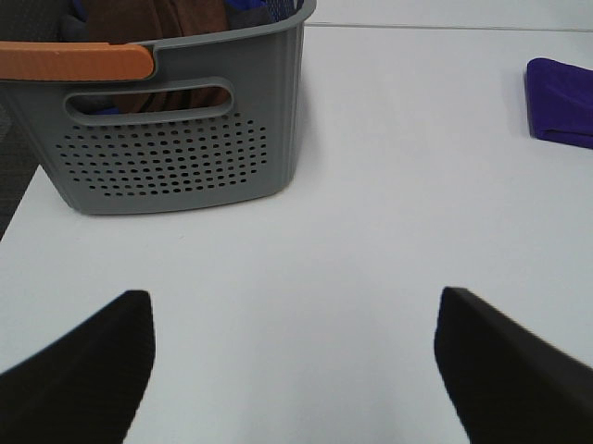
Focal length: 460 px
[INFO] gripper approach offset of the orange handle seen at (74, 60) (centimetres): 21
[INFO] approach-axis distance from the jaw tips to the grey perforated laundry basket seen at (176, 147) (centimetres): 28
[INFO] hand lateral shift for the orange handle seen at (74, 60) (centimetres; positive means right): -14
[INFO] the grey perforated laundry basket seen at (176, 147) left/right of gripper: left
